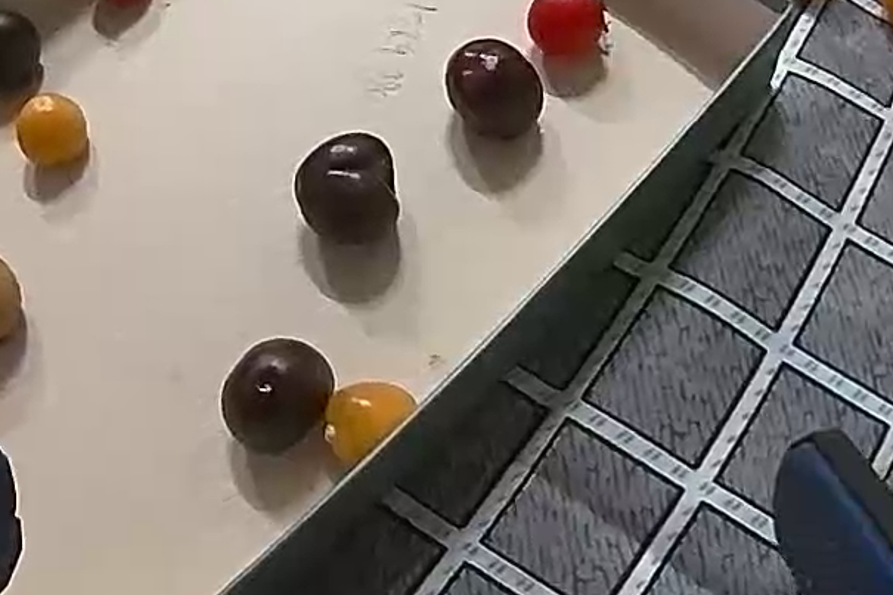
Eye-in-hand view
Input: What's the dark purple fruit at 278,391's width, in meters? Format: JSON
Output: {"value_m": 0.023}
